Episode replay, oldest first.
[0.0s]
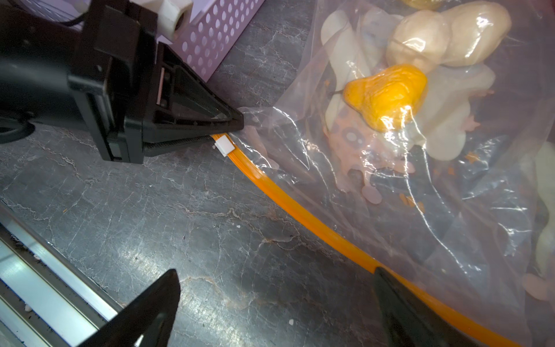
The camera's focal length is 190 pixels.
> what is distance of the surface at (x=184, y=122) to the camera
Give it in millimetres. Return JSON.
{"estimate_mm": 138}
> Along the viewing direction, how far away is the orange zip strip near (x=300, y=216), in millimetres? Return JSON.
{"estimate_mm": 221}
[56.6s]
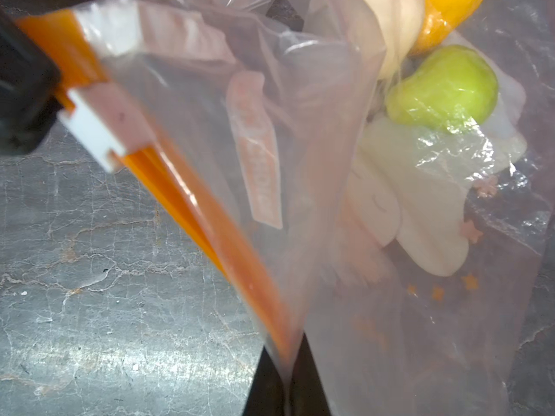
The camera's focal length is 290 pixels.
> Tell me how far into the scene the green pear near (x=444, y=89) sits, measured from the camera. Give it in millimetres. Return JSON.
{"estimate_mm": 227}
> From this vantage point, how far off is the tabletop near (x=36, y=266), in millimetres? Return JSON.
{"estimate_mm": 241}
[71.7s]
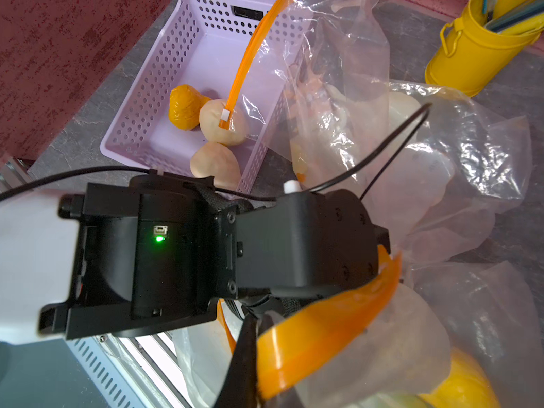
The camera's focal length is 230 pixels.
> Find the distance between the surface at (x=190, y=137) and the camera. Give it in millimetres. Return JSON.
{"estimate_mm": 436}
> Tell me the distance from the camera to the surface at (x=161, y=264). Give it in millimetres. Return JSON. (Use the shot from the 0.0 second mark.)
{"estimate_mm": 199}
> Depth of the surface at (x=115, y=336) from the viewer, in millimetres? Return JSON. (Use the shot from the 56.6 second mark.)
{"estimate_mm": 243}
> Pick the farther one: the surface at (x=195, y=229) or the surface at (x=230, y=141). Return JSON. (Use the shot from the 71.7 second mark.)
{"estimate": "surface at (x=230, y=141)"}
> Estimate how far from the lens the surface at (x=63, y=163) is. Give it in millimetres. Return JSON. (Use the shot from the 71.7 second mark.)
{"estimate_mm": 443}
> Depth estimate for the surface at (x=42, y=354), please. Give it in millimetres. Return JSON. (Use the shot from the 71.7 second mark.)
{"estimate_mm": 377}
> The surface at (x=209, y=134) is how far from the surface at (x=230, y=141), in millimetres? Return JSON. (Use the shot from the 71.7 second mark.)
{"estimate_mm": 37}
